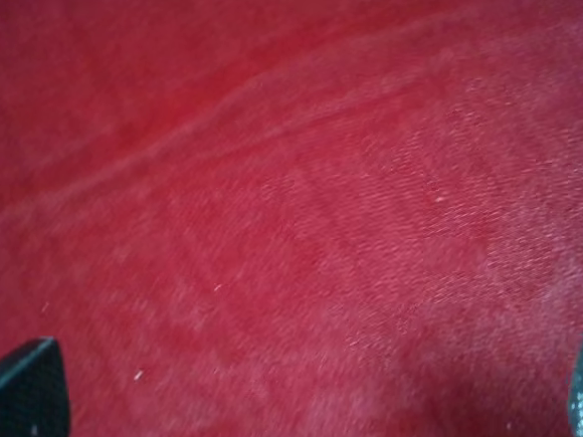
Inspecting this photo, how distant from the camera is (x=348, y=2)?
33.5 cm

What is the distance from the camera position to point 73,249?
1.086ft

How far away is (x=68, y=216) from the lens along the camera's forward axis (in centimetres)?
33.5

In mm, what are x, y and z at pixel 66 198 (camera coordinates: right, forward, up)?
(-123, 337, 11)

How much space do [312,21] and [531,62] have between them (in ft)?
0.383

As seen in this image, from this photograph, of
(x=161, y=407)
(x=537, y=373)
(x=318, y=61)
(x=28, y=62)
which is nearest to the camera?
(x=537, y=373)

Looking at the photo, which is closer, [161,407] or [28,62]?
[161,407]

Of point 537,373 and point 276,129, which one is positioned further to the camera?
point 276,129

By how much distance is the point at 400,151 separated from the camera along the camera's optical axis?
1.039 feet

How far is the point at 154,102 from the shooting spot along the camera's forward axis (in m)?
0.340

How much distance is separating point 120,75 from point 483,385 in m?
0.252

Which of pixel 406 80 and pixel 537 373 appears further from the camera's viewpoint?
pixel 406 80

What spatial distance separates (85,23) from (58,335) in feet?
0.576

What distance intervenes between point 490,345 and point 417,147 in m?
0.104

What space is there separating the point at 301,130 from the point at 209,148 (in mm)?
51

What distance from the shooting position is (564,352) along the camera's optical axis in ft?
0.950

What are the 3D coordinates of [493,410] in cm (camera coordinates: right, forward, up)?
(9.5, 28.9, -9.0)

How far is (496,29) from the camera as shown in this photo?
32.1 centimetres

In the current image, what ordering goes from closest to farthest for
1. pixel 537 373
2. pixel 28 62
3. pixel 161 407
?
pixel 537 373 < pixel 161 407 < pixel 28 62

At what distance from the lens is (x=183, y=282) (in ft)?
1.050

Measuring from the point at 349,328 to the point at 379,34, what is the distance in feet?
0.512

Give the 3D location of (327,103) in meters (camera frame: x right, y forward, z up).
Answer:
(0.019, 0.327, 0.061)

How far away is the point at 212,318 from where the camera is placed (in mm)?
315
